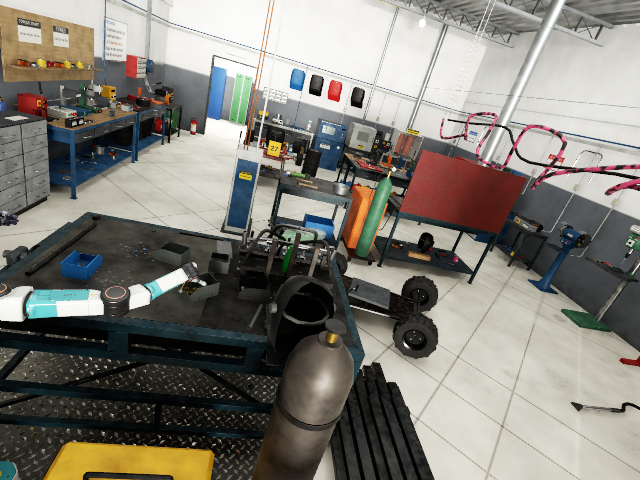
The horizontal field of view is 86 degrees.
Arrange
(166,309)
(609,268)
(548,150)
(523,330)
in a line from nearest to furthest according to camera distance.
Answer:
(166,309) → (523,330) → (609,268) → (548,150)

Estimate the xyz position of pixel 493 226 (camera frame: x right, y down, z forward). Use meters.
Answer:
(2.513, -0.196, 4.968)

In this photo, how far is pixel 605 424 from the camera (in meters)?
3.241

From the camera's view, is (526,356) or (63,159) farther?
(63,159)

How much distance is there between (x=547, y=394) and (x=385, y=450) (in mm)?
2222

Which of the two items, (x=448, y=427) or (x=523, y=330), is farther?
(x=523, y=330)

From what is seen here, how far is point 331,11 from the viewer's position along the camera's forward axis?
903.7 cm

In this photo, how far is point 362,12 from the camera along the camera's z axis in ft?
29.933

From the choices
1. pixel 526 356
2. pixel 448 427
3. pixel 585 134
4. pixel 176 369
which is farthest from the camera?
pixel 585 134

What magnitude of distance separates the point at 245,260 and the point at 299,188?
8.126 ft

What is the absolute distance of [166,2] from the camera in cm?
805.2

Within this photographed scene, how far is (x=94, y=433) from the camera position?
1.985 metres

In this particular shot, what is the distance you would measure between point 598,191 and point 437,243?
2.737 meters

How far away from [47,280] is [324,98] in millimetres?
9448

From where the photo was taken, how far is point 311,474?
1230mm

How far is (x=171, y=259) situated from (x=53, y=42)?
4.488 metres

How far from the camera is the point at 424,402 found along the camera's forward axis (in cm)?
288.4

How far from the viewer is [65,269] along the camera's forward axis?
1684mm

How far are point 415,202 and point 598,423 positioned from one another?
297.0 centimetres

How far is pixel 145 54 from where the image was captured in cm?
737.2

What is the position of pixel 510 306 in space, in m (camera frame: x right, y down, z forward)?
(2.793, 0.975, 5.029)

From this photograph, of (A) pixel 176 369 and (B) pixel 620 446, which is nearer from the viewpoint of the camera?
(A) pixel 176 369

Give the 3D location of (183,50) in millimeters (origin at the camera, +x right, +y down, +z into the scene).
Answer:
(-3600, -4998, 9047)
